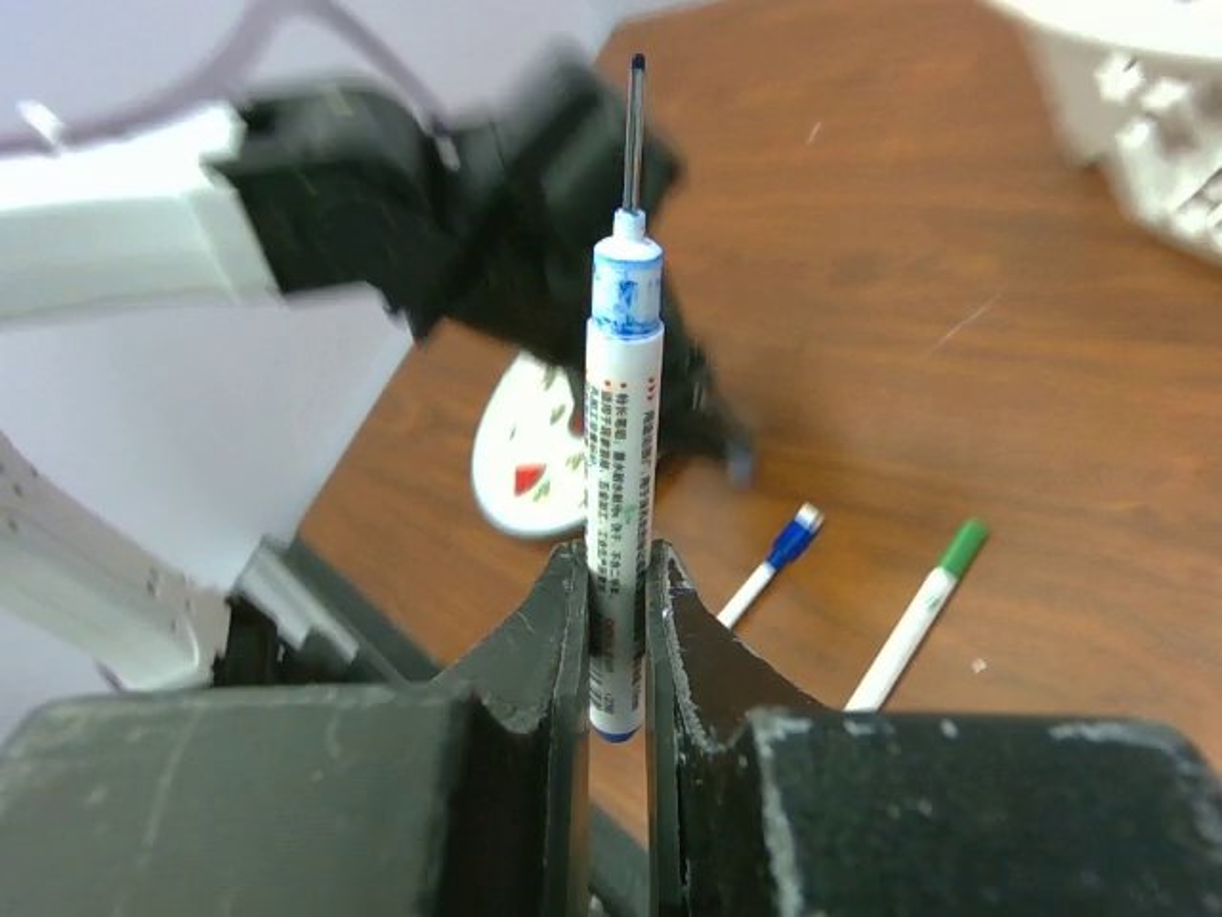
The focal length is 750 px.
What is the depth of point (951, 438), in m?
0.400
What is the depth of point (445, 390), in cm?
73.4
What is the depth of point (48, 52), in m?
0.594
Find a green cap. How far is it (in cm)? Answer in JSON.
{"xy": [957, 558], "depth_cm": 36.2}
